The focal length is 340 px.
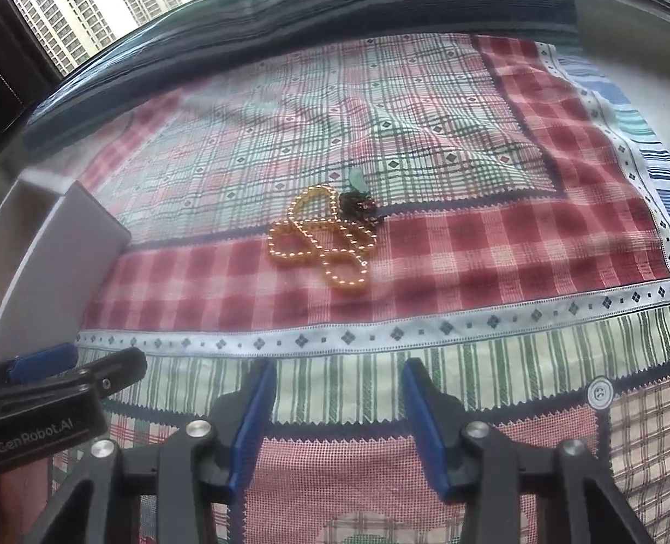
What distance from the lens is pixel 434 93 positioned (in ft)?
1.059

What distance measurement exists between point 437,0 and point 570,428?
20.49 inches

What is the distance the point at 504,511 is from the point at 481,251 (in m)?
0.203

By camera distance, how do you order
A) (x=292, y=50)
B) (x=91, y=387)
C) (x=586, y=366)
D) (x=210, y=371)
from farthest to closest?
(x=292, y=50)
(x=210, y=371)
(x=586, y=366)
(x=91, y=387)

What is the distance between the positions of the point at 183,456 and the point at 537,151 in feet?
1.078

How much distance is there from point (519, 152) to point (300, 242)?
211 millimetres

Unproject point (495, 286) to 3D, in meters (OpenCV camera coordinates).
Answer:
(0.109, 0.010, 0.210)

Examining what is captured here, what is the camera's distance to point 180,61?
1.423ft

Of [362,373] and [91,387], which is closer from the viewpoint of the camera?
[91,387]

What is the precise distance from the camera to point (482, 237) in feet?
0.761

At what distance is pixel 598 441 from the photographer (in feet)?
0.469

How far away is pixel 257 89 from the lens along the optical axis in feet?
1.298

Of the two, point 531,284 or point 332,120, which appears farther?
point 332,120

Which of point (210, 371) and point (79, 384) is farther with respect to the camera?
point (210, 371)

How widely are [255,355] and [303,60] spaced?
0.392 meters

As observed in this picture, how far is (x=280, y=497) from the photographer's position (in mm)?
174

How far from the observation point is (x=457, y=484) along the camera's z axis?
6.2 cm

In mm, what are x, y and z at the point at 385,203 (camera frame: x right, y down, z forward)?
(40, -55, 260)

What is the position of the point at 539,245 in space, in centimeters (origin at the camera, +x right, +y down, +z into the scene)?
(15.2, -2.0, 21.5)

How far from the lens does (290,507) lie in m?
0.170

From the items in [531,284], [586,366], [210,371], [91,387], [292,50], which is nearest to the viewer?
[91,387]

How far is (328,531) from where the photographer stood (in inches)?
6.24

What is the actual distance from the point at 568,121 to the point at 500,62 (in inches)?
4.88
